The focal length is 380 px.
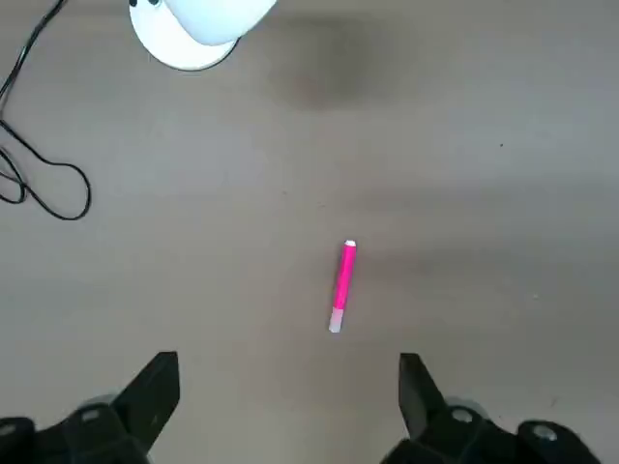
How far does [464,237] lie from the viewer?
0.522m

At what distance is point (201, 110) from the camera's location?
492mm

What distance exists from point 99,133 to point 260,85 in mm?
224

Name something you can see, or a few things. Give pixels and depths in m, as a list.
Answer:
- pink pen (340, 286): 0.521 m

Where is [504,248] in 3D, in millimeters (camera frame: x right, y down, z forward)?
(272, 16, 526)

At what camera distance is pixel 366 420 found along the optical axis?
22.25 inches

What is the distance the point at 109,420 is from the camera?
0.310 feet

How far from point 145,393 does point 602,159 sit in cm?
61.8

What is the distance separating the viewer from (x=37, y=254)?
0.519m

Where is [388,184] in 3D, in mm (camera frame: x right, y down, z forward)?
(105, -72, 510)

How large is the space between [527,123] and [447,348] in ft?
1.092

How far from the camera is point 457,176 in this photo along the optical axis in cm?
50.9

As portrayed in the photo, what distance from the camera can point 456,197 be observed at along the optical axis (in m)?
0.514

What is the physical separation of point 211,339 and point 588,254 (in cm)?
55.4

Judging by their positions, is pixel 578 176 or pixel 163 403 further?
pixel 578 176

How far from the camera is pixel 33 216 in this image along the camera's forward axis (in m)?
0.511

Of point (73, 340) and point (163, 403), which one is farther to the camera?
point (73, 340)

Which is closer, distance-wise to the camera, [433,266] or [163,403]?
[163,403]
